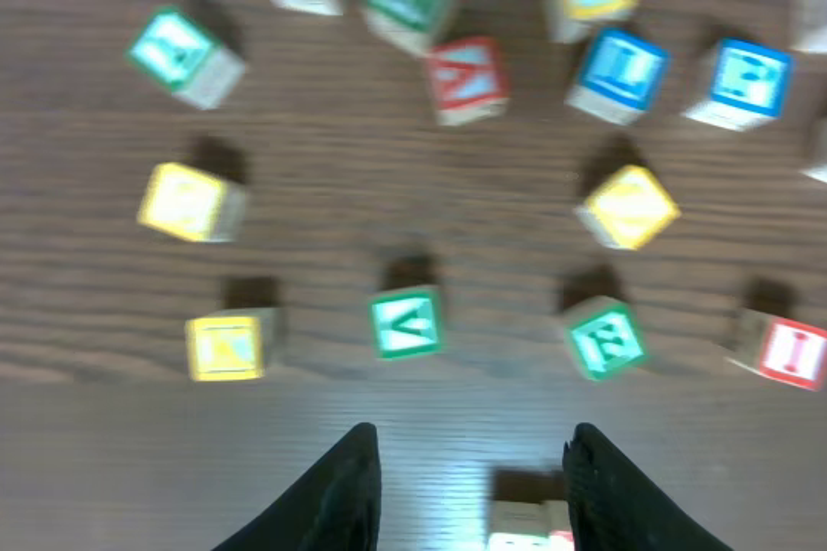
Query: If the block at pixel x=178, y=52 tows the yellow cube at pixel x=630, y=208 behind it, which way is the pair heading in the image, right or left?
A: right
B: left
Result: B
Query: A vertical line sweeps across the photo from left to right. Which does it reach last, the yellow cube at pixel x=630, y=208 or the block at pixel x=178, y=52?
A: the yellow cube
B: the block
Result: A
